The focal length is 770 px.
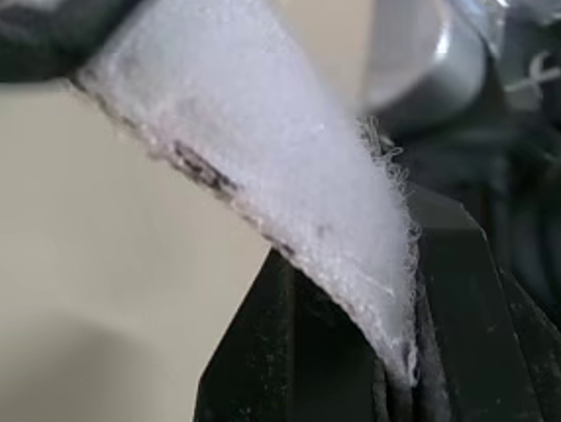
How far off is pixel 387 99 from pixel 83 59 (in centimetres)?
31.4

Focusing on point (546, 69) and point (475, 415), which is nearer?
point (475, 415)

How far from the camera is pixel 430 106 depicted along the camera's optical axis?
362mm

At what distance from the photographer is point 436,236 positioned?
2.90 inches

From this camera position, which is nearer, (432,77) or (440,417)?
(440,417)

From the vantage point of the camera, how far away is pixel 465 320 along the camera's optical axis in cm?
6.7

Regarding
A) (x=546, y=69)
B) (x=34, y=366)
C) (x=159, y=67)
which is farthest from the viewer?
(x=546, y=69)

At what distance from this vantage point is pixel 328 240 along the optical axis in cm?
6.4

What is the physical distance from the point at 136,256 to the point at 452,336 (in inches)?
2.36

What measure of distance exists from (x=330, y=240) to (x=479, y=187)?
0.256 meters

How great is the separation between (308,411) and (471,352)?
1.4 centimetres

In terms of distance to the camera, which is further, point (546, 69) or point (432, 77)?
point (546, 69)

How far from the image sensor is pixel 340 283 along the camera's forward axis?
0.064m

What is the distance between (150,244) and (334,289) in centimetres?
5.6

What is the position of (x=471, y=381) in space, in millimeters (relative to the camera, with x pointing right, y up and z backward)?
(15, -14, -63)

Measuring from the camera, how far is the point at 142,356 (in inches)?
4.36

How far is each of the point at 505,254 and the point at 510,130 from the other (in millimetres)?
63

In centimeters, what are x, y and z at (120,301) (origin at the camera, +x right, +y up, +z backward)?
(-2.2, -1.3, -11.1)

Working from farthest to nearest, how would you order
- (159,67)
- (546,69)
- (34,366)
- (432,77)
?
(546,69) > (432,77) > (34,366) > (159,67)

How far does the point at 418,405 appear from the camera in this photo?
66 mm

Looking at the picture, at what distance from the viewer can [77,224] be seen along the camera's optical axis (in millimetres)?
109

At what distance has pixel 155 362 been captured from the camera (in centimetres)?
11.2

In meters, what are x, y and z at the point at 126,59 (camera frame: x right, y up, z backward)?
(-0.011, 0.011, -0.056)
